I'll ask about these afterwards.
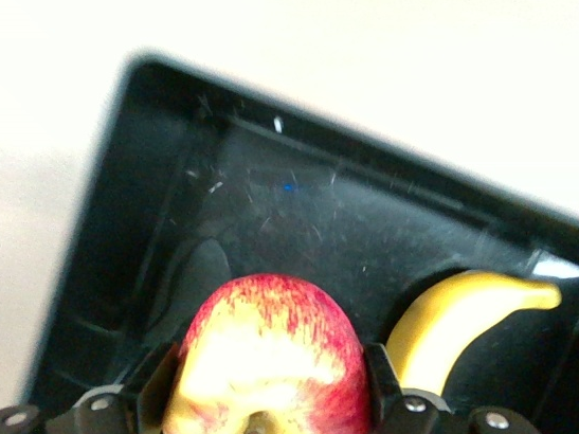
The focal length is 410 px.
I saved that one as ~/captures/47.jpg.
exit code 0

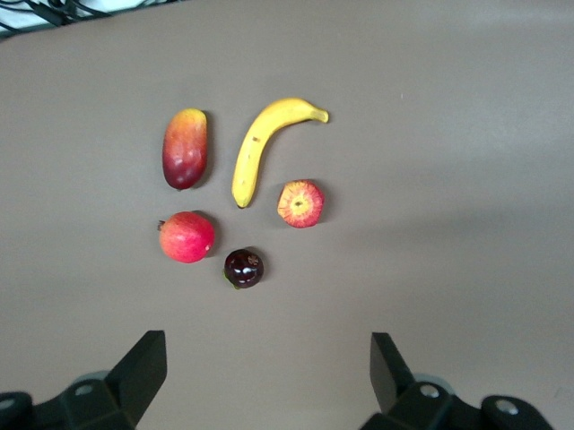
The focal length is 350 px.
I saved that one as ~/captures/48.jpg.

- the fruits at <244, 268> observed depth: 20.5 in
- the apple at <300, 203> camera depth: 19.0 in
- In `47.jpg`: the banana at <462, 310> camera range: 9.5 in
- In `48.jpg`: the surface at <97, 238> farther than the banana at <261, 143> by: 3.2 in
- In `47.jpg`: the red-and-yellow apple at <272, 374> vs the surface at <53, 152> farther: The surface at <53, 152>
